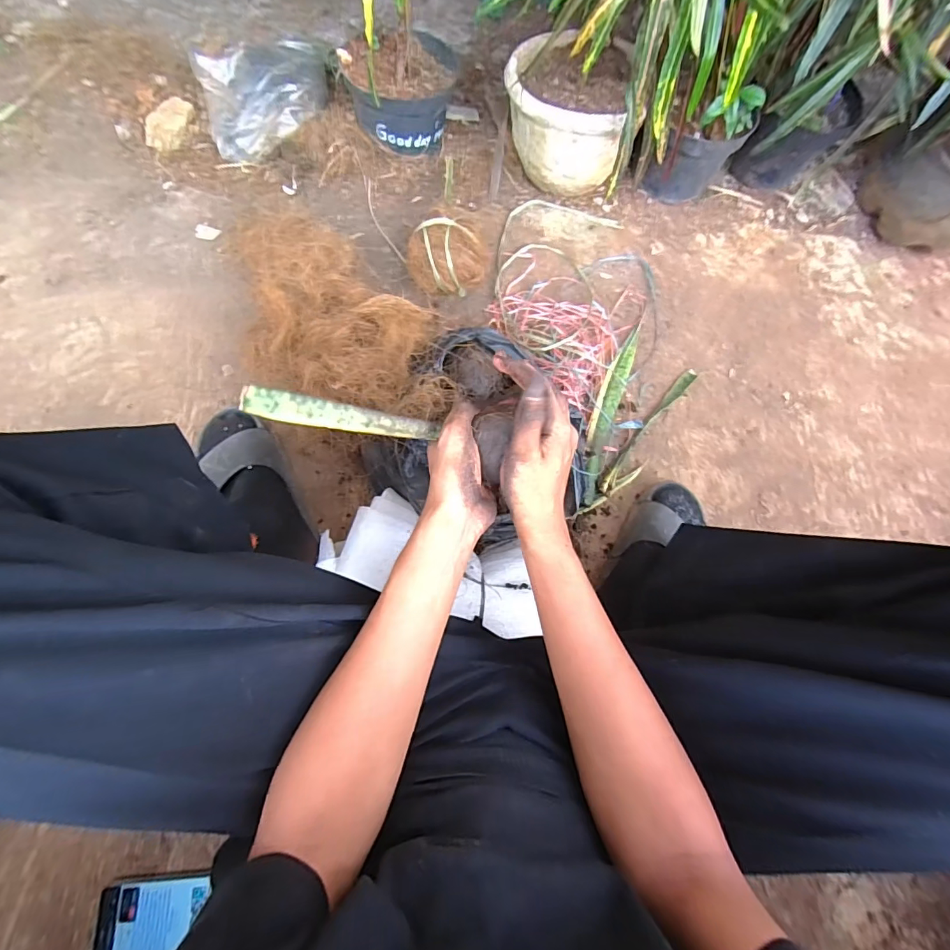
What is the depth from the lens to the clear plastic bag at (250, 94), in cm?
78.5
